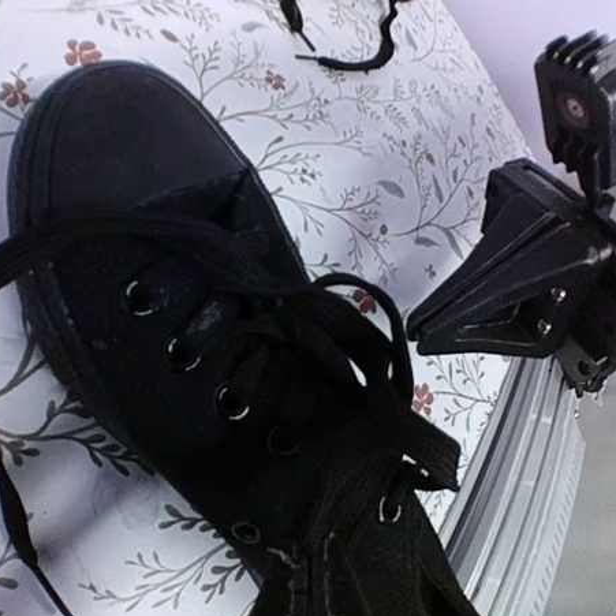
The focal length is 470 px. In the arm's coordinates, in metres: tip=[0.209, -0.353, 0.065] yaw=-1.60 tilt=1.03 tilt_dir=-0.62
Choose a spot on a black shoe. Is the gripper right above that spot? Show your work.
Black shoe: at (171, 303)
Where the gripper would land: (249, 546)
Offset right in the image ≈ -0.030 m
Offset up in the image ≈ 0.056 m
Image right, in the arm's axes = (cos(yaw), sin(yaw)) = (cos(-1.60), sin(-1.60)) = (-0.029, -1.000)
Image up, in the arm's axes = (-sin(yaw), cos(yaw)) = (1.000, -0.029)
Move = offset right * image right + offset up * image up = -0.030 * (-0.029, -1.000) + 0.056 * (1.000, -0.029) = (0.057, 0.028) m
Goal = tip + move = (0.209, -0.353) + (0.057, 0.028) = (0.266, -0.325) m
Length of the move = sqrt(0.057^2 + 0.028^2) = 0.064 m
Lined up (within 0.02 m)? 0.064 >= 0.02, so no
